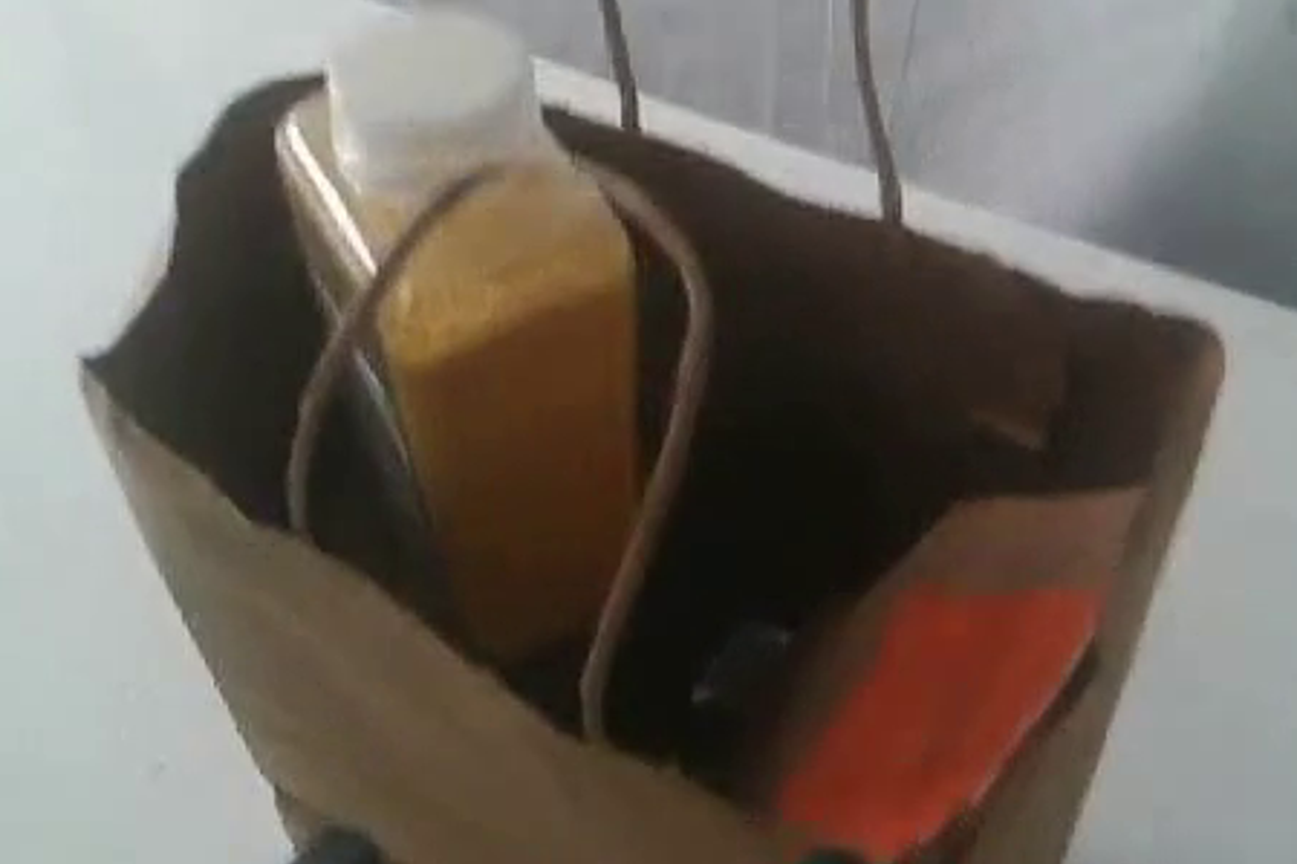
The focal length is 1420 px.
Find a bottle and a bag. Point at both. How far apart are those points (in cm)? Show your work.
Bottle: pixel (498, 368), depth ≈ 28.2 cm
Bag: pixel (902, 391), depth ≈ 34.6 cm
Gap across the image ≈ 9.4 cm
Depth gap = 34.6 − 28.2 = 6.4 cm
Straight-line distance = √(gap across the image² + depth gap²) = √(9.4² + 6.4²) = 11.4 cm
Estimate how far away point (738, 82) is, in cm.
82.0
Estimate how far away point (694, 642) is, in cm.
43.6
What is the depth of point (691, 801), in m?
0.246
